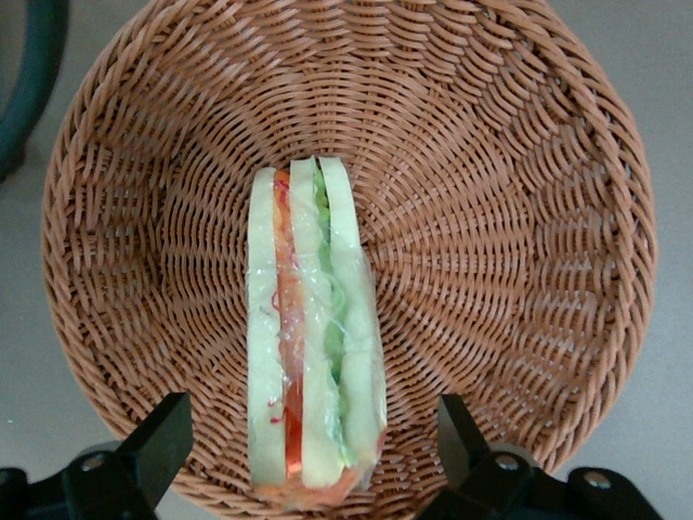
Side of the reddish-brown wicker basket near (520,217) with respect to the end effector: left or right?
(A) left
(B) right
B
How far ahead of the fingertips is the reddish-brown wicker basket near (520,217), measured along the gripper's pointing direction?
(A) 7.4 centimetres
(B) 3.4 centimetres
A
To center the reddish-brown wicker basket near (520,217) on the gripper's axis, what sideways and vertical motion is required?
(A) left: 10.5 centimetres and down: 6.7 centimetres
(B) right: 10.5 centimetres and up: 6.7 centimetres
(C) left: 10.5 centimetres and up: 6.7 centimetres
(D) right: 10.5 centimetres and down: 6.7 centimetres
B
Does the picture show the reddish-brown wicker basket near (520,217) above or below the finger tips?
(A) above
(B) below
A
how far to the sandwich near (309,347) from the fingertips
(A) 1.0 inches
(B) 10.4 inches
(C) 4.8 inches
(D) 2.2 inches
A
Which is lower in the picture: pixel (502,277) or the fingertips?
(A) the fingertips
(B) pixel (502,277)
A
